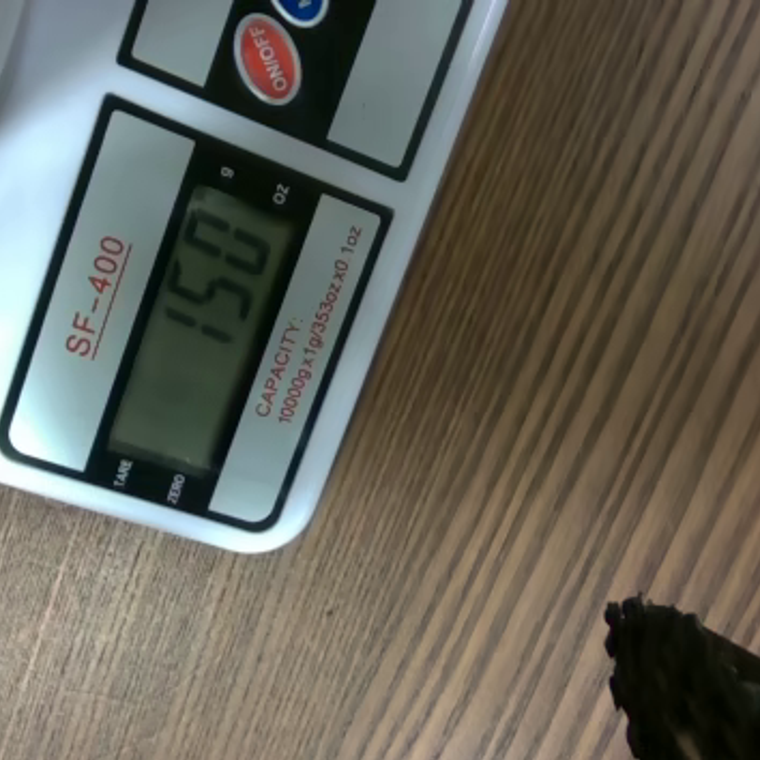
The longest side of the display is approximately 51 millimetres.
